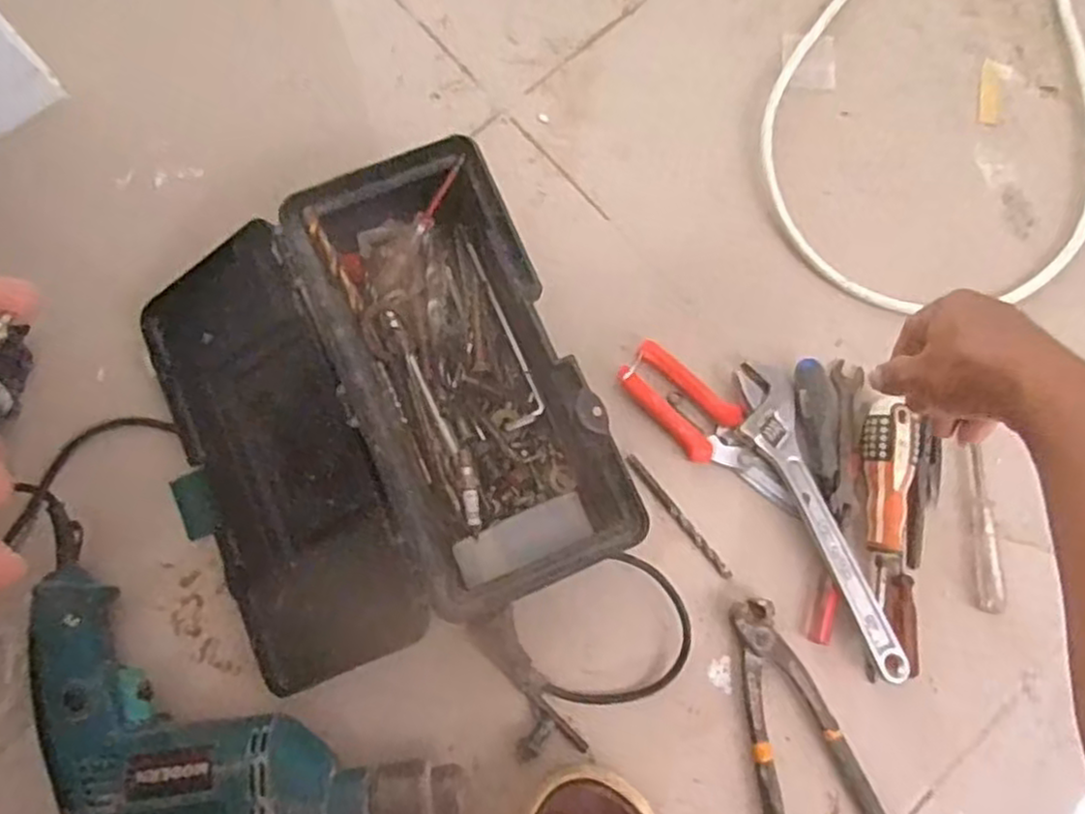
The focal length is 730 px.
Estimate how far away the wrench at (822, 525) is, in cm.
53.8
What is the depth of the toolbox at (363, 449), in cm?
51.8
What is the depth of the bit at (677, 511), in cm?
54.2
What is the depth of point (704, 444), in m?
0.548
